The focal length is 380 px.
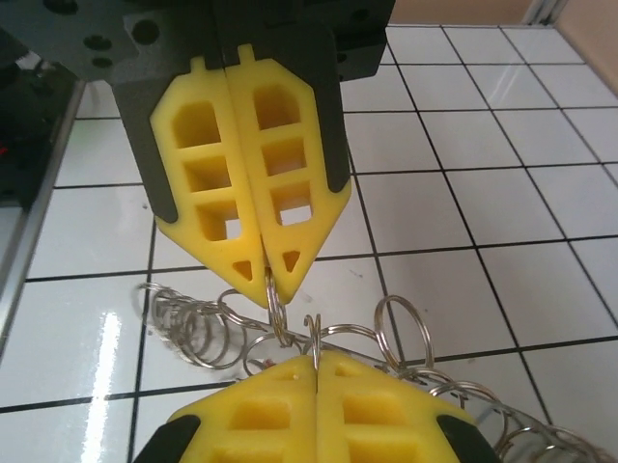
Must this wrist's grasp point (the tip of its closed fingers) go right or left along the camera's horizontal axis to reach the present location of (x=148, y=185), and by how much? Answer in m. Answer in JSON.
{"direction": "left", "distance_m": 0.042}

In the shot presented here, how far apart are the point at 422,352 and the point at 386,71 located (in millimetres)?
381

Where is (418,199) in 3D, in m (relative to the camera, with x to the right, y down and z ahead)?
(0.114, -0.038, 0.394)

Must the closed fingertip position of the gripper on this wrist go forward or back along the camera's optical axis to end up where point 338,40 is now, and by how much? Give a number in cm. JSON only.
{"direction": "forward", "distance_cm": 2.9}

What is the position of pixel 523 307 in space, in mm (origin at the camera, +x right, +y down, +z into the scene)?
(190, 64, 335)

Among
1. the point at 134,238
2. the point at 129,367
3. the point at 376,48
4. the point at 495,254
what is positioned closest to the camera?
the point at 376,48

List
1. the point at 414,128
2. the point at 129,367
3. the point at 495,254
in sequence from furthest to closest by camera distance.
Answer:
the point at 414,128 > the point at 495,254 > the point at 129,367

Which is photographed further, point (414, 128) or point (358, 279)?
point (414, 128)

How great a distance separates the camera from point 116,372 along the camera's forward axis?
27.8 centimetres

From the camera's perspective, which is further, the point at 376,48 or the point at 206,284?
the point at 206,284

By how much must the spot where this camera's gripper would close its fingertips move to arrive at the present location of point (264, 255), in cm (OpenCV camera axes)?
(-1.4, -2.9, 1.0)

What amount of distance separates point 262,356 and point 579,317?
279mm

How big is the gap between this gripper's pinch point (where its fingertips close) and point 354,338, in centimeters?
22.3

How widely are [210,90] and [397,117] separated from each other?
1.355 ft

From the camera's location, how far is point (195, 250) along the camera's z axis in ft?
0.327

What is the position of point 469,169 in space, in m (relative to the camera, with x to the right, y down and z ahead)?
(0.180, -0.074, 0.425)

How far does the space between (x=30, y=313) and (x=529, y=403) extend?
1.295 feet

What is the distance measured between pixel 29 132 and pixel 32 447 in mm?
291

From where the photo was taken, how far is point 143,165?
92mm

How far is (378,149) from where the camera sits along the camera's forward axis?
430 millimetres

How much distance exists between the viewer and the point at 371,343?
1.004ft

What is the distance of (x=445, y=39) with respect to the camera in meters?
0.576

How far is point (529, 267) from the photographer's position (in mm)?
358

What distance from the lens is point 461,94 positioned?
501 millimetres

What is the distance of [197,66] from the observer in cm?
8.8

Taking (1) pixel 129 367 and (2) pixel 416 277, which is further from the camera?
(2) pixel 416 277

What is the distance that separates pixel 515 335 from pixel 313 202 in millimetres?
295
